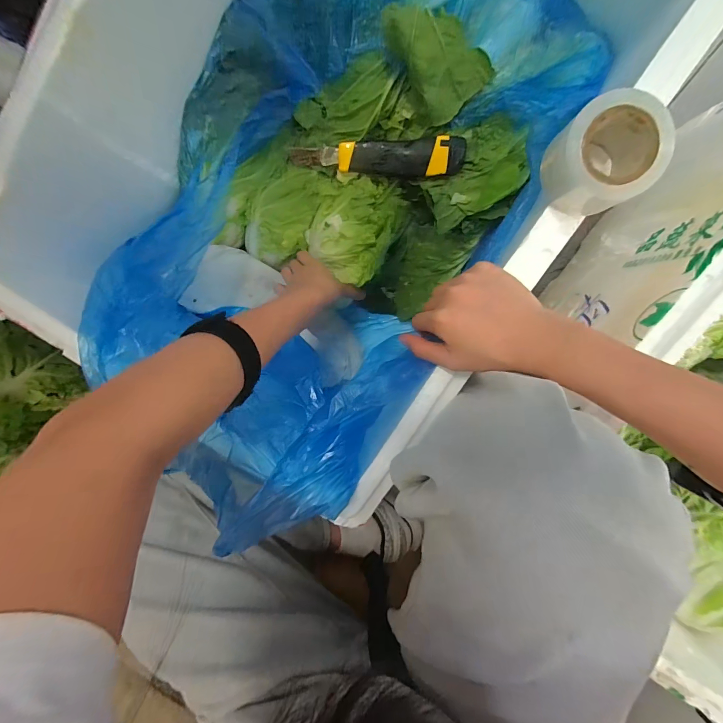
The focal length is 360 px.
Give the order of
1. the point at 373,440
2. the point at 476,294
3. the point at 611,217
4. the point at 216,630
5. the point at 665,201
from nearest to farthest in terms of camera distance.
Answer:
the point at 476,294
the point at 373,440
the point at 216,630
the point at 665,201
the point at 611,217

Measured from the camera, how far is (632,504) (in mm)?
139

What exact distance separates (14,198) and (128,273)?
0.095 metres

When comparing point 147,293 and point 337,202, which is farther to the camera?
point 337,202

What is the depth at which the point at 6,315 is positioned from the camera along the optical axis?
0.323 metres

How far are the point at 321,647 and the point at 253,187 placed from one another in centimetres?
54.0

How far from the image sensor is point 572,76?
365mm

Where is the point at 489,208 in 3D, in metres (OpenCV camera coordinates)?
(0.148, -0.176, 0.408)

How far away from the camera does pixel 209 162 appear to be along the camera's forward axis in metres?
0.436

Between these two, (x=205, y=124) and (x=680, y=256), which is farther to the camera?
(x=205, y=124)

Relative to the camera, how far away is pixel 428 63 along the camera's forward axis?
1.187ft

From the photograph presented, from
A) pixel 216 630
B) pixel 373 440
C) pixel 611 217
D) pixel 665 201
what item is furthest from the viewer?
pixel 611 217

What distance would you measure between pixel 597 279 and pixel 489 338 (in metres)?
0.261

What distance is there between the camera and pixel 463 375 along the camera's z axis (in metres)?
0.304

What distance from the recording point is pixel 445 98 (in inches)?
15.25

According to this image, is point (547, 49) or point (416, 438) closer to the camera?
point (416, 438)

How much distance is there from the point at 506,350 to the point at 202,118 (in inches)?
17.00

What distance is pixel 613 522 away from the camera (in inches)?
5.42

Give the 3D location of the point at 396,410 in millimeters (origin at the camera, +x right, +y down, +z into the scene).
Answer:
(30, 41, 301)

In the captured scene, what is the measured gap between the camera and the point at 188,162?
1.444 feet

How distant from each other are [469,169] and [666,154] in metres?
0.216

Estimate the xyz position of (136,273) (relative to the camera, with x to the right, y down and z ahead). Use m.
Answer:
(-0.232, -0.091, 0.367)

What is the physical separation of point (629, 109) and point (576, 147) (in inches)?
1.51
